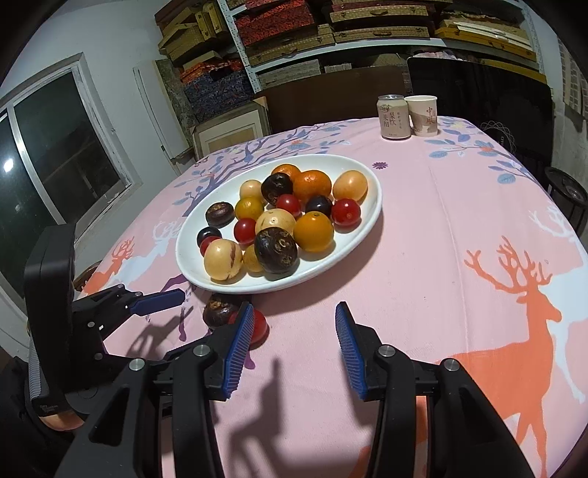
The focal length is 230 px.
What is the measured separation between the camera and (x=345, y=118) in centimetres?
111.8

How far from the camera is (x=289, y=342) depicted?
169 mm

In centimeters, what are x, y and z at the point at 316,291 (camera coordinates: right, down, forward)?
(1.9, 3.6, 19.6)

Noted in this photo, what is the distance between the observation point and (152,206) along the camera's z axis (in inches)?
19.84

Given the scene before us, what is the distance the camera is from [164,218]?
41.7cm

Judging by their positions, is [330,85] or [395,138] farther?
[330,85]

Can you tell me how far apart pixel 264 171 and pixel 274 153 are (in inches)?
6.89

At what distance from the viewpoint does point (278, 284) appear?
0.17 m

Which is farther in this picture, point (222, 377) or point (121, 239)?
point (121, 239)

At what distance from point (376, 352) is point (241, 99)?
166.0 centimetres

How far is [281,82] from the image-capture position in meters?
1.11

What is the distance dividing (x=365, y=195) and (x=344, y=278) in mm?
107

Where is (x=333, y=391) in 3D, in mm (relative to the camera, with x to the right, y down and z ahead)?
(25, 95, 130)

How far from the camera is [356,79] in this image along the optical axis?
939 mm

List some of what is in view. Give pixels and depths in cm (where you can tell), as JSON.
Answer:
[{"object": "drink can", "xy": [394, 117], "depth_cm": 35.3}, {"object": "white oval plate", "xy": [364, 221]}, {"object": "paper cup", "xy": [423, 116], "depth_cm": 33.7}, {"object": "dark brown fruit", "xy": [221, 311], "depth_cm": 18.2}, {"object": "red tomato", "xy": [259, 327], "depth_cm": 16.5}]

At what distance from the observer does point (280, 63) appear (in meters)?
0.99

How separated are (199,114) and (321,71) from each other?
989 millimetres

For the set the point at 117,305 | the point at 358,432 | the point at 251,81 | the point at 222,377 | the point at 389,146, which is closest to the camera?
the point at 222,377
